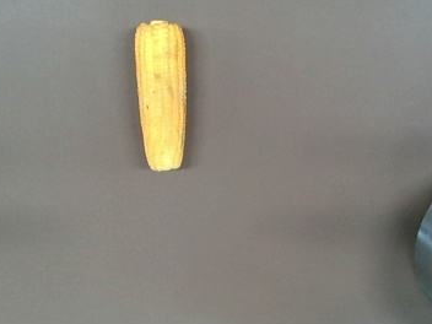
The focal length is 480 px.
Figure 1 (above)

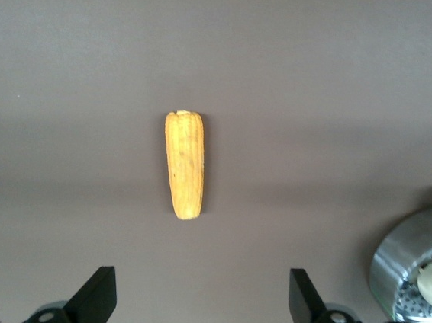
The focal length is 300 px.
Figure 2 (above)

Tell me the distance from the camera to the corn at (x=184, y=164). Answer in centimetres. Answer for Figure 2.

39.6 cm

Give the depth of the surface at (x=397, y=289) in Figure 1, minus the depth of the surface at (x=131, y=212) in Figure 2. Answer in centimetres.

12.4 cm

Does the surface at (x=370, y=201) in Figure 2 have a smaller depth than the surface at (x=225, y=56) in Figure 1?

yes

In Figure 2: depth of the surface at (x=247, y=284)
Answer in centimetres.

49.9 cm

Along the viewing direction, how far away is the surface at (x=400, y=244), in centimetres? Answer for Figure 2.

42.7 cm

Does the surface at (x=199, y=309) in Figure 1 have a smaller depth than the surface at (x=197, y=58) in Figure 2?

no

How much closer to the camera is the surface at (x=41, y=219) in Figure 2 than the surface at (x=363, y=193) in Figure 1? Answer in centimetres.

8.4 cm

